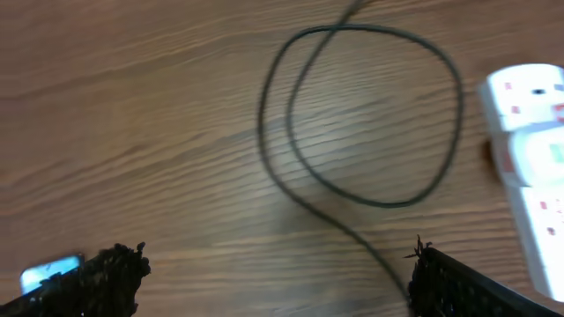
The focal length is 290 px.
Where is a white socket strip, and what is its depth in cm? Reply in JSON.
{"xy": [522, 91], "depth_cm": 24.9}
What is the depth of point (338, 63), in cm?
29.8
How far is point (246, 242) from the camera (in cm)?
29.7
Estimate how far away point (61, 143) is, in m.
0.33
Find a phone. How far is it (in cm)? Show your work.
Pixel: (38, 273)
Opposite edges: (20, 284), (80, 254)
Span in pixels = √((80 − 20)² + (284 − 254)²) = 67 px
True span ≈ 7.4 cm
Distance from the camera = focal length × true span / span in pixels = 290 × 7.4 / 67 = 32.0 cm
